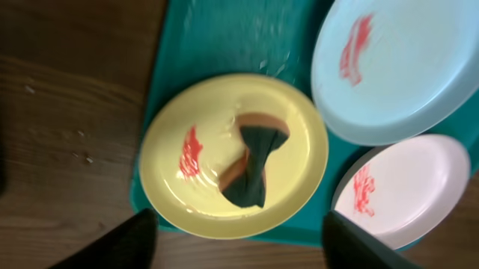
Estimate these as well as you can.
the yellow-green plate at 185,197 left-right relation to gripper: Left.
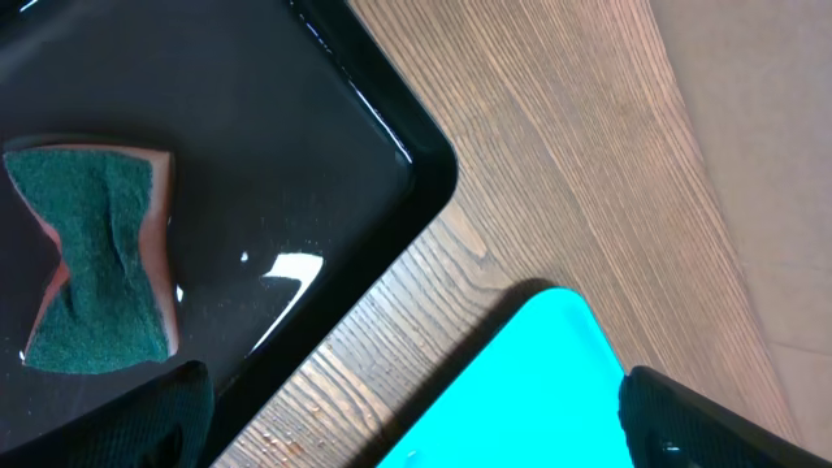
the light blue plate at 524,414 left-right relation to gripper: Right.
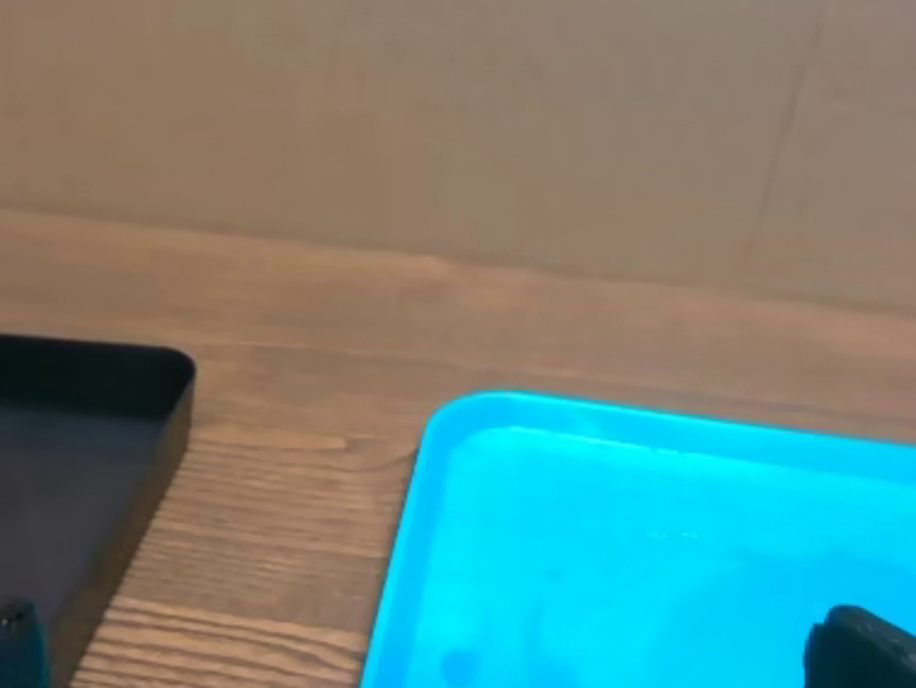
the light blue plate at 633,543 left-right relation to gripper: Right.
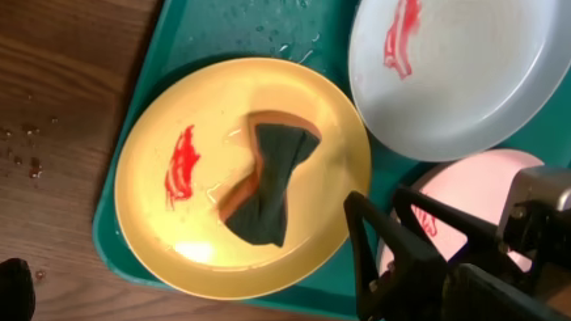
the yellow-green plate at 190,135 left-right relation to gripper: Left.
